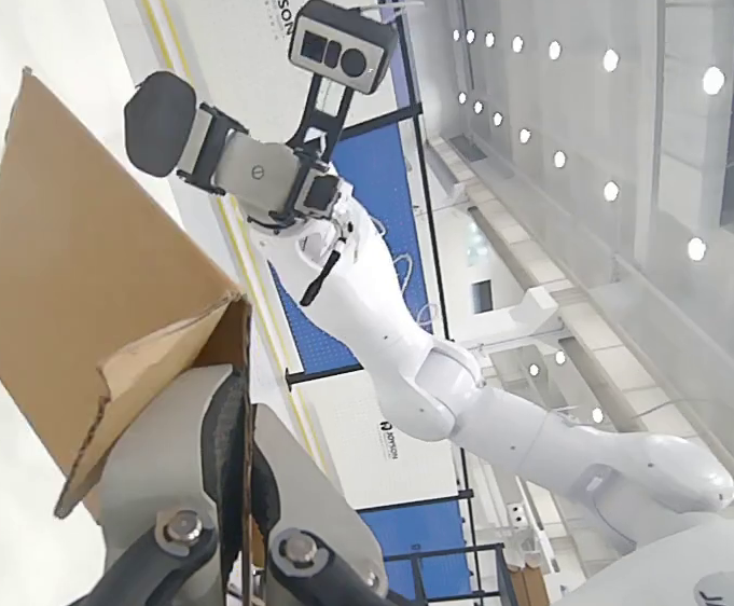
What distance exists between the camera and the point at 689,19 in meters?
4.807

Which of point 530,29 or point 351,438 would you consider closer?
point 351,438

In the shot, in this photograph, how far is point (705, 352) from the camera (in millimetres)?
5140

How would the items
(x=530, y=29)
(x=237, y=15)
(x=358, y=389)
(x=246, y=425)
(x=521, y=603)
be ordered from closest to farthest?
(x=246, y=425)
(x=521, y=603)
(x=237, y=15)
(x=358, y=389)
(x=530, y=29)

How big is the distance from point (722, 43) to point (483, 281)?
2867mm

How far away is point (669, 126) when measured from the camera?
206.13 inches

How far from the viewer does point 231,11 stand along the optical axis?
2.779m

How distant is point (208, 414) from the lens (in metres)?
0.104

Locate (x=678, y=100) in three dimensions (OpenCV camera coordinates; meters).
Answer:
(2.506, -1.613, 5.092)

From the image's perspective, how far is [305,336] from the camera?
11.415 ft

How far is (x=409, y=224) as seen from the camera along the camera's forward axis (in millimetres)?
3222

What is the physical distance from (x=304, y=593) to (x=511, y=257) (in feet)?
22.255

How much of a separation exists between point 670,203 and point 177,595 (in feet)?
19.611

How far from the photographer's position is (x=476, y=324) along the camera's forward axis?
637.3 cm

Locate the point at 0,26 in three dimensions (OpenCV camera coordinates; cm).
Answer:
(-27.1, -21.4, 37.4)

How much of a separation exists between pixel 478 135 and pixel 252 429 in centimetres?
791.3

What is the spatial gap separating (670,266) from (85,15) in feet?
18.968

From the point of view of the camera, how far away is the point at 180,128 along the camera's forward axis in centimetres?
33.4

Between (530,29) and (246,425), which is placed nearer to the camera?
(246,425)

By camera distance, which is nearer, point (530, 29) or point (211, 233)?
point (211, 233)

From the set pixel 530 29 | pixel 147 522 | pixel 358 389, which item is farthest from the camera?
pixel 530 29

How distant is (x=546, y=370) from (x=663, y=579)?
612.9 cm

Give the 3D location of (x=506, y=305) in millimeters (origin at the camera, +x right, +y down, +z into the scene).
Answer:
(1565, 59, 6498)
